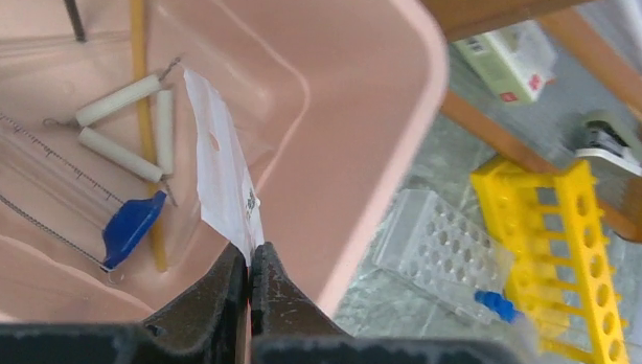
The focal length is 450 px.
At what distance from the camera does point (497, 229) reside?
1.579 feet

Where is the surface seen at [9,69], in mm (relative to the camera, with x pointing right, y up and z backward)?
(-180, 66, -244)

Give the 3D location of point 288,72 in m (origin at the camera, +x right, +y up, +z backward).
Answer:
(-0.022, 0.073, -0.306)

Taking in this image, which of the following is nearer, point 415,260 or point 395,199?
point 415,260

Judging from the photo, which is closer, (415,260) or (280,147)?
(280,147)

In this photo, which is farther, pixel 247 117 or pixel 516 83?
pixel 516 83

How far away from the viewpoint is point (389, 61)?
0.25 metres

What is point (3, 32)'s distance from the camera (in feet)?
0.80

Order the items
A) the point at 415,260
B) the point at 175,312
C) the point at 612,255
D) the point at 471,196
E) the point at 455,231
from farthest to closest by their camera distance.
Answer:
the point at 612,255 > the point at 471,196 > the point at 455,231 > the point at 415,260 > the point at 175,312

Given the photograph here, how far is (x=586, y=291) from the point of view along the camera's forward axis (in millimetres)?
430

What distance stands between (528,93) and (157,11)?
333mm

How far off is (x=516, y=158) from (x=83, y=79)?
1.323ft

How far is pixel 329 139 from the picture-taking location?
0.887 ft

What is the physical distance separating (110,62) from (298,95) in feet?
0.41

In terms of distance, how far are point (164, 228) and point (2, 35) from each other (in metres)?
0.15

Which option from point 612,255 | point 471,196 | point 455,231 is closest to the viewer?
point 455,231

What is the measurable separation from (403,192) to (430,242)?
5.2cm

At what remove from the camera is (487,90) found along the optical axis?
462 mm

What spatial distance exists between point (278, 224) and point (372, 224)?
65mm

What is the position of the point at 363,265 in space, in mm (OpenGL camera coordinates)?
(36, -73, -400)

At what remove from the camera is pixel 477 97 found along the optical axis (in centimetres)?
45.9

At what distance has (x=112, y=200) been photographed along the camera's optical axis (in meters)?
0.28

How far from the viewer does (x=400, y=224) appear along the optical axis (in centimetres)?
40.5
